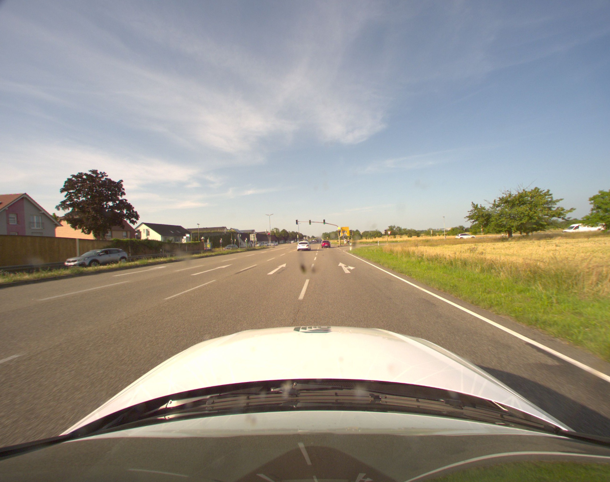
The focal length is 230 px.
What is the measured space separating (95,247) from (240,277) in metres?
24.3

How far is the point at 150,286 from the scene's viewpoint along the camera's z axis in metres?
8.15

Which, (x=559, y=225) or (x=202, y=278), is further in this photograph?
(x=559, y=225)

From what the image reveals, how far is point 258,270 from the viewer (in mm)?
12003

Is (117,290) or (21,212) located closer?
(117,290)

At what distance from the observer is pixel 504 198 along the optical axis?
29.9m

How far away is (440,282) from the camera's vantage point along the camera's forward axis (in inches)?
284

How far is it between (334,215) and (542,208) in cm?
3560

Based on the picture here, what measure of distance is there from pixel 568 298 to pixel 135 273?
53.1ft

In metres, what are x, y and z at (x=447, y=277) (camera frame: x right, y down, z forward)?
(4.77, 1.27, 7.87)

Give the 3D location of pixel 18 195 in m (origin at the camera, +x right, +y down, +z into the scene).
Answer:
(-44.34, -6.65, 34.74)

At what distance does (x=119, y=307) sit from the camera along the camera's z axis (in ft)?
18.1

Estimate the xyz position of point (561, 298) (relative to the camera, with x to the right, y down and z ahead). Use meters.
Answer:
(5.30, 1.21, 4.79)

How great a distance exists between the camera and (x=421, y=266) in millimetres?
10509

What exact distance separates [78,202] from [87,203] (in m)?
3.90

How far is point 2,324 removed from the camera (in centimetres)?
450

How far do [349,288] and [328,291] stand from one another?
0.72m

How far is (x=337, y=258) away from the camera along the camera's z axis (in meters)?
18.2

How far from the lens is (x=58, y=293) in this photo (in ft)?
24.1

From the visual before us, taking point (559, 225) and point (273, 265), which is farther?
point (559, 225)

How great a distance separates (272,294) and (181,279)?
17.8 ft

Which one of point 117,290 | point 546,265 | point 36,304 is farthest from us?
point 117,290

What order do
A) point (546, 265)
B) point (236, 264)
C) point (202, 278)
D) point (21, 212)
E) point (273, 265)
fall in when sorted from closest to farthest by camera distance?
point (546, 265) < point (202, 278) < point (273, 265) < point (236, 264) < point (21, 212)
